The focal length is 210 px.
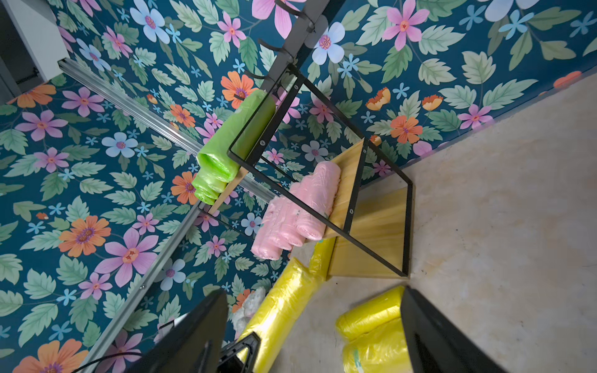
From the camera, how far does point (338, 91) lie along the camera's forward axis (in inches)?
19.94

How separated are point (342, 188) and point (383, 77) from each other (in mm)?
252

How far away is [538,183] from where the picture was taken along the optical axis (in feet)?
0.991

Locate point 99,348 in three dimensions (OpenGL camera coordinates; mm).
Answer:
(-500, -372, -500)

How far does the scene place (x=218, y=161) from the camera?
0.860 ft

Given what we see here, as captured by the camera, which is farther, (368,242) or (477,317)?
(368,242)

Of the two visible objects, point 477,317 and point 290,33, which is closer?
point 477,317

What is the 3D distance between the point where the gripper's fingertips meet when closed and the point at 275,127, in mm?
244

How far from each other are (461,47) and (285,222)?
0.434 meters

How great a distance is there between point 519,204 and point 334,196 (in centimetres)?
27.5

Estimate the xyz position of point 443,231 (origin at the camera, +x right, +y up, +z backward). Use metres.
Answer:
(0.244, -0.084, -0.378)

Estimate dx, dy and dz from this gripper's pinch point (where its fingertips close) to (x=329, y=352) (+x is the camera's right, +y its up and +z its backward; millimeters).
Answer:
(43, -284, -344)

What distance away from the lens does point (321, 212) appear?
1.135 feet

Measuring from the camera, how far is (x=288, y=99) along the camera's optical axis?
334 millimetres

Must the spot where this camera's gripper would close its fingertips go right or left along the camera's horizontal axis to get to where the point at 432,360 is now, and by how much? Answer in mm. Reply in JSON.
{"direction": "right", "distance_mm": 45}

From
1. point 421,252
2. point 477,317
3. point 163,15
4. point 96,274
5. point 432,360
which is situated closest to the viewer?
point 432,360

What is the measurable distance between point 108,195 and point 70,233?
0.388ft

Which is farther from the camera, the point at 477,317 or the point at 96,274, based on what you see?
the point at 96,274

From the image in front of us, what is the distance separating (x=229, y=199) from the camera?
828 millimetres

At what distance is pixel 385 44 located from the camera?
16.16 inches

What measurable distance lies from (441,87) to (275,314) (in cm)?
49.8

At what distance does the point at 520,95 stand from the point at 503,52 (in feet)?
0.308

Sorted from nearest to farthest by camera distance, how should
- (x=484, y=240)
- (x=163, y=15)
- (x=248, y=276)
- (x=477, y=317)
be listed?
(x=477, y=317) → (x=484, y=240) → (x=163, y=15) → (x=248, y=276)

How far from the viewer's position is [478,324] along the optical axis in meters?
0.274

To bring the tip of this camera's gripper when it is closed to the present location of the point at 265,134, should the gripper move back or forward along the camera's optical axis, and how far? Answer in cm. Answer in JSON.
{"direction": "forward", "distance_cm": 19.3}

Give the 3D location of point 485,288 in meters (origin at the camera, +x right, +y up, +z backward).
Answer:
(0.244, -0.138, -0.288)

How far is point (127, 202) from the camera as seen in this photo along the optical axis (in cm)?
64.2
